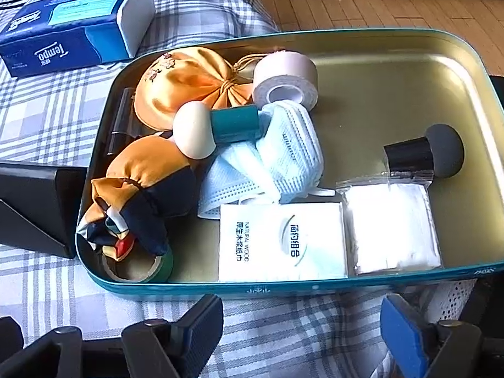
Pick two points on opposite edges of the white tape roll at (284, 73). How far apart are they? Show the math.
Actual size ≈ 4.4 cm
Edges: (254, 77), (316, 82)
Size in the image = √((316 - 254)² + (82 - 77)²) = 62 px
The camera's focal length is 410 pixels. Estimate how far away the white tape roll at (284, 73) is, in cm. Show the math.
Depth = focal length × actual size / size in the image = 410 × 4.4 / 62 = 29.1 cm
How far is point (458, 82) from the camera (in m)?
0.322
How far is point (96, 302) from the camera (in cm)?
24.3
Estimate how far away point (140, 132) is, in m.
0.291
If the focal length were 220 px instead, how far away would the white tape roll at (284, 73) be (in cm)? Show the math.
Depth = focal length × actual size / size in the image = 220 × 4.4 / 62 = 15.6 cm
